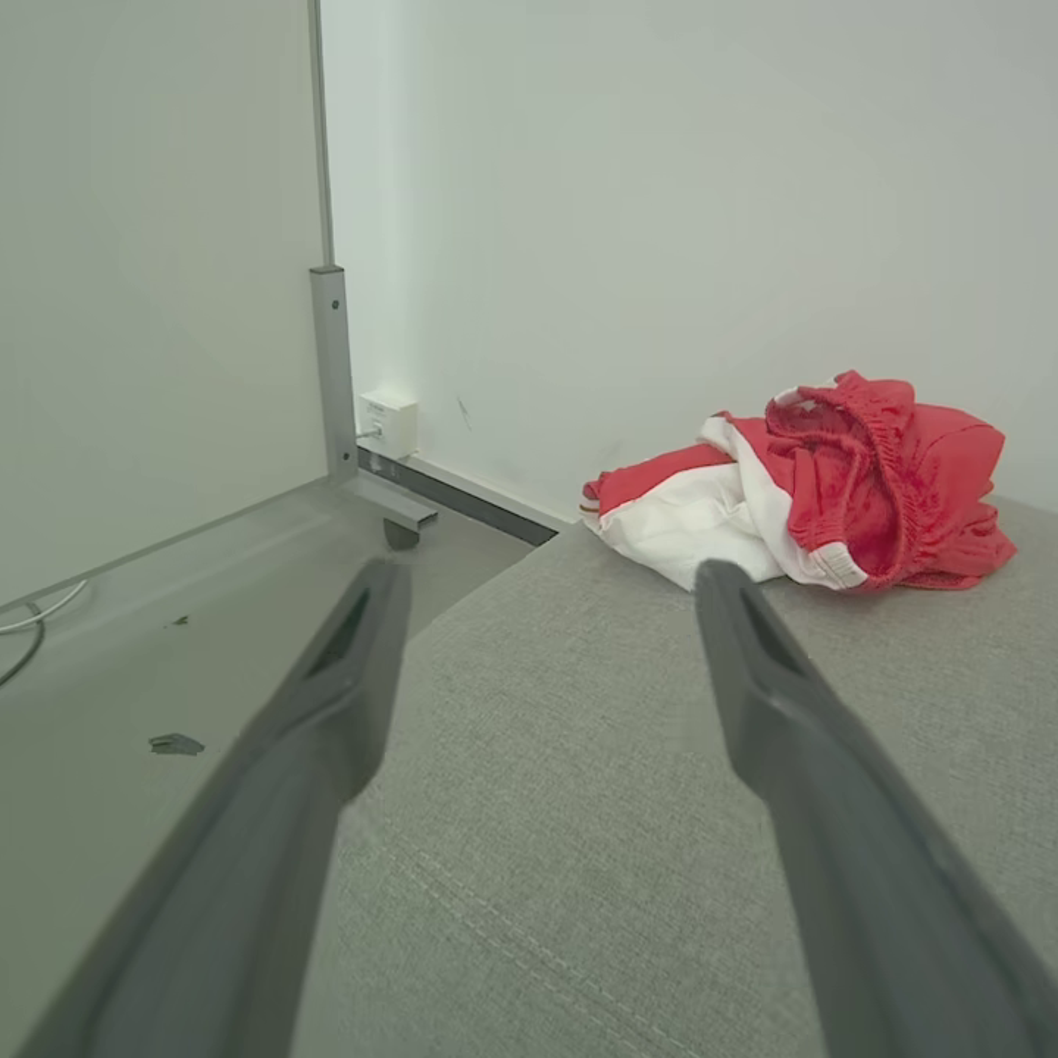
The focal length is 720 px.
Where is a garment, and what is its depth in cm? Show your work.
Location: (829, 490)
Endpoints: (594, 481), (989, 481)
Size in pixels = 989 − 594 = 395 px
Physical size ≈ 21.9 cm
Depth = focal length × physical size / size in pixels = 720 × 21.9 / 395 = 39.9 cm
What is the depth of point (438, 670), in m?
0.348
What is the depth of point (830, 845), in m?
0.068
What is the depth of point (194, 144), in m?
0.750
